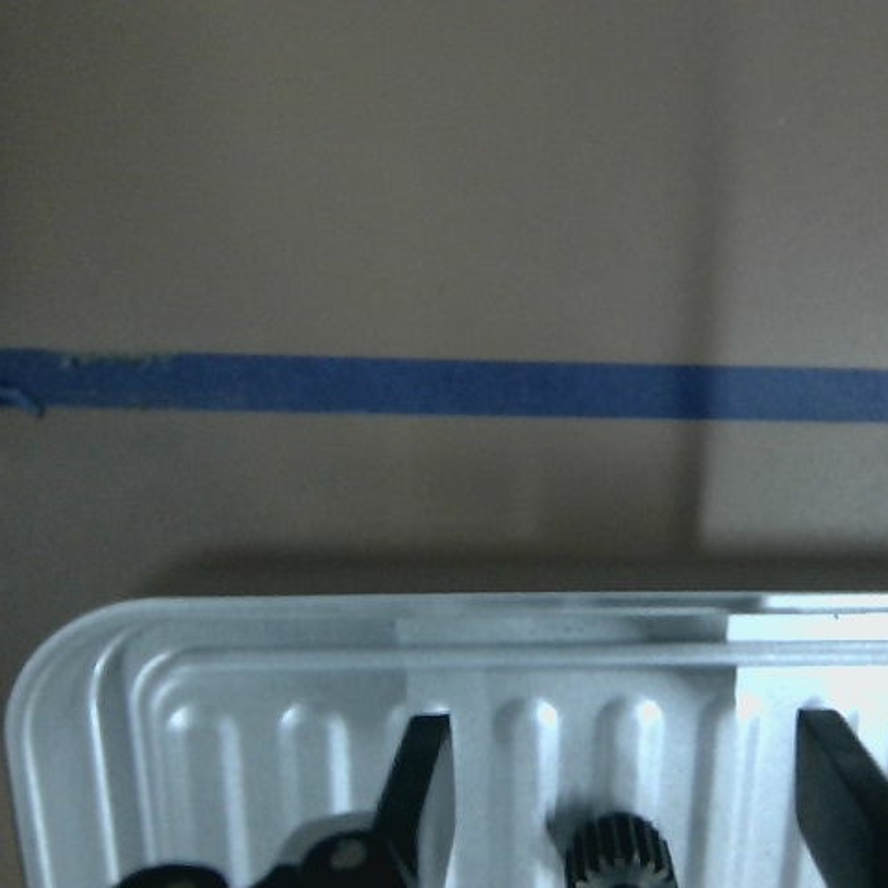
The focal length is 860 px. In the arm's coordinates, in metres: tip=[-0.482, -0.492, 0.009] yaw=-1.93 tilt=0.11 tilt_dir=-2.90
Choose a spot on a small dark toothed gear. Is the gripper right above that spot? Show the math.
Small dark toothed gear: at (618, 850)
Going straight down, the gripper lands at: (616, 732)
Gap right in the image ≈ 0.000 m
Gap up in the image ≈ -0.022 m
Image right, in the arm's axes = (cos(yaw), sin(yaw)) = (cos(-1.93), sin(-1.93)) = (-0.352, -0.936)
Image up, in the arm's axes = (-sin(yaw), cos(yaw)) = (0.936, -0.352)
Move = gap right × image right + gap up × image up = 0.000 × (-0.352, -0.936) + (-0.022) × (0.936, -0.352) = (-0.021, 0.008) m
New position = tip + move = (-0.482, -0.492) + (-0.021, 0.008) = (-0.503, -0.484) m
Distance to move = √((-0.021)² + 0.008²) = 0.022 m
Lined up (within 0.02 m)? 0.022 ≥ 0.02, so no
